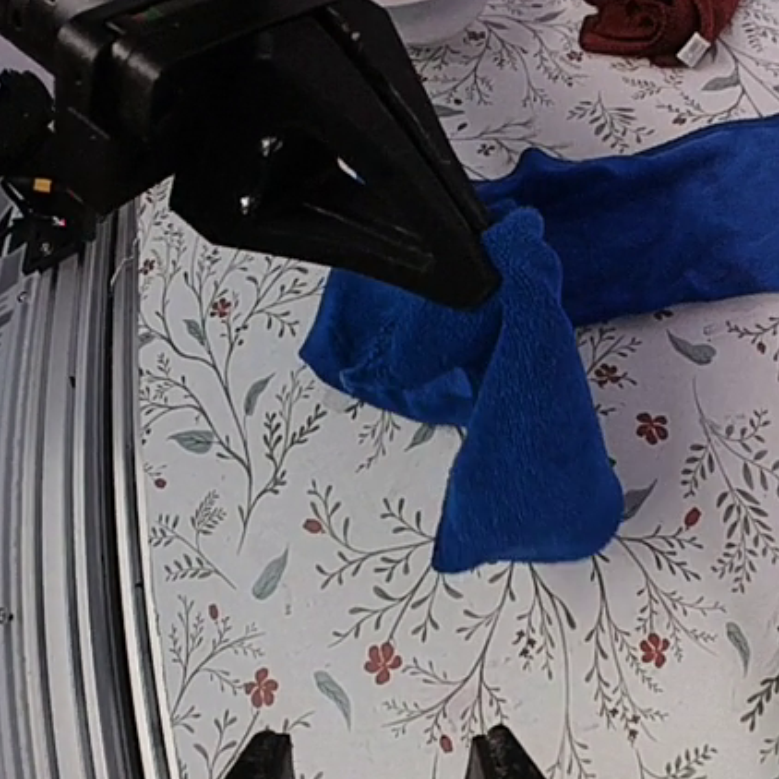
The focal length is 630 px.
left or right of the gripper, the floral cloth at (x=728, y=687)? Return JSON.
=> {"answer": "right"}
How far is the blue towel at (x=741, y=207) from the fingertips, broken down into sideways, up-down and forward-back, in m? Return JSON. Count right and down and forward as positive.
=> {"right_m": 0.212, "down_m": -0.076, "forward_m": 0.267}
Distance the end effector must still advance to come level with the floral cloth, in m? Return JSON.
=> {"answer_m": 0.095}
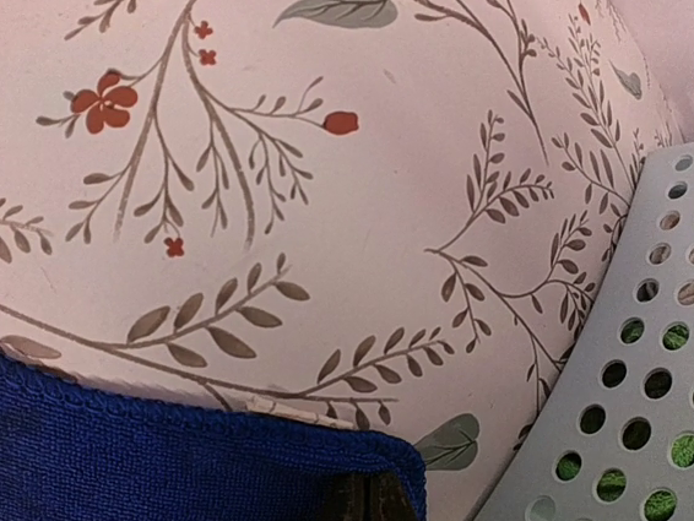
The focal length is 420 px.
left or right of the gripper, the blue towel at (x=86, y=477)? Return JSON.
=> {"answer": "left"}
